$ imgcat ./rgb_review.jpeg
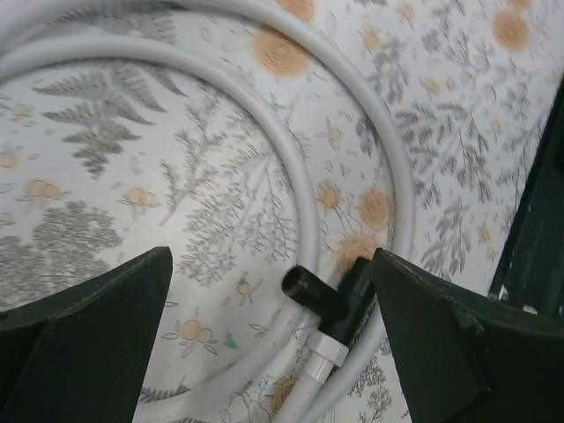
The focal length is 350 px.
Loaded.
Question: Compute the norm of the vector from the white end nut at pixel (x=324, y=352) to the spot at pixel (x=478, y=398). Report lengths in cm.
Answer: 15.3 centimetres.

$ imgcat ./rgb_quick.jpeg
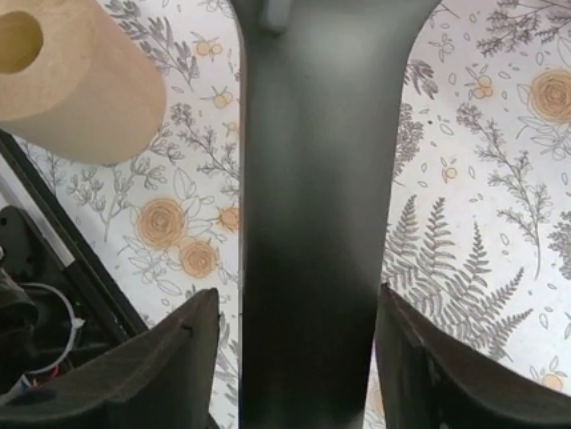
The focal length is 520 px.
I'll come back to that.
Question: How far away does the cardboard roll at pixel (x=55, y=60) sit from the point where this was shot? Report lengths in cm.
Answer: 31.5 centimetres.

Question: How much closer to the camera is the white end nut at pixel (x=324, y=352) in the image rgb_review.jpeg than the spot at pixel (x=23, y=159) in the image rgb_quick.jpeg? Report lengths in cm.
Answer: 21.6 centimetres.

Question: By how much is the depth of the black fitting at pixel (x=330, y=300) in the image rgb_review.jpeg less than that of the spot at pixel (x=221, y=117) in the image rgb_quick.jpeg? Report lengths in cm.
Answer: 19.0 centimetres.

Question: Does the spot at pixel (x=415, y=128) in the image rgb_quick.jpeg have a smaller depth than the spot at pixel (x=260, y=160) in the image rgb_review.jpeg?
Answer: No.

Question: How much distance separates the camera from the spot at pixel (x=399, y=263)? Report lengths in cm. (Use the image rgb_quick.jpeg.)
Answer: 36.3 centimetres.

